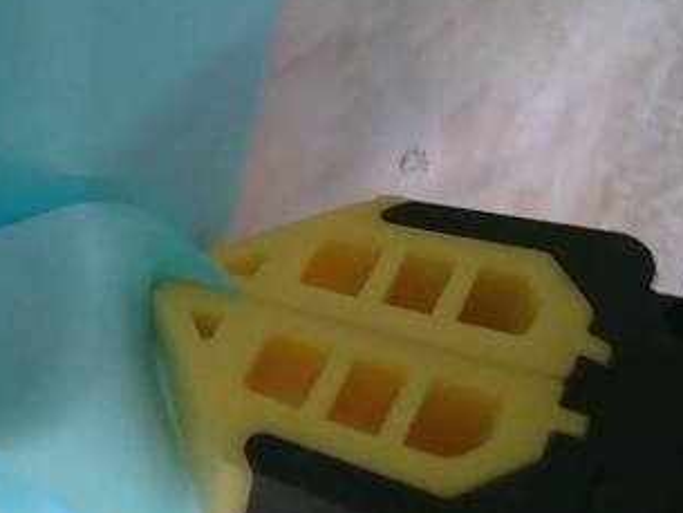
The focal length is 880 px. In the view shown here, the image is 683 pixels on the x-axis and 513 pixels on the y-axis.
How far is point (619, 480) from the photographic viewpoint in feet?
0.290

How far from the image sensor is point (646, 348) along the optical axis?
100 millimetres

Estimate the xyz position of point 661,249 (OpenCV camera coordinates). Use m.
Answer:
(0.167, -0.003, 0.481)

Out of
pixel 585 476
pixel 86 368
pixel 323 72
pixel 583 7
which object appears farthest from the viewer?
pixel 583 7

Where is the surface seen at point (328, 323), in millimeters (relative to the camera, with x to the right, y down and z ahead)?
(-2, 8, 111)

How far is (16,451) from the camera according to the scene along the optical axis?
0.364ft

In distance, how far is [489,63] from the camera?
0.211 m

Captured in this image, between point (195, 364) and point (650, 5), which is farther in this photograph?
point (650, 5)

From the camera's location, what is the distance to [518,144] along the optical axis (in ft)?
0.810

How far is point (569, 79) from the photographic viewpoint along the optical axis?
26.2 centimetres

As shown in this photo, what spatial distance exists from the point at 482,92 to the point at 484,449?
0.449 ft

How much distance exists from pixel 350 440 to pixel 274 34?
0.071m

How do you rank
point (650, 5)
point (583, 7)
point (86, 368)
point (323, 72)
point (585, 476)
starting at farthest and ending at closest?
point (650, 5)
point (583, 7)
point (323, 72)
point (86, 368)
point (585, 476)

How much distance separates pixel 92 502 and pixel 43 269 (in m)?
0.038

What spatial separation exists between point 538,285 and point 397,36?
0.078m

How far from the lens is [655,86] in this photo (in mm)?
344

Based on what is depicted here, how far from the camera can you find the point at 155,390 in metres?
0.124

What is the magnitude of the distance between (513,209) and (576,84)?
0.138ft

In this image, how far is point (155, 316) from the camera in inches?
4.72

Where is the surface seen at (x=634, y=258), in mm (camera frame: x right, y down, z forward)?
(35, 0, 110)

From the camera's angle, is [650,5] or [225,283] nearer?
[225,283]

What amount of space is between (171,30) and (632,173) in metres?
0.283

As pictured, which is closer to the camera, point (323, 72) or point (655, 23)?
point (323, 72)
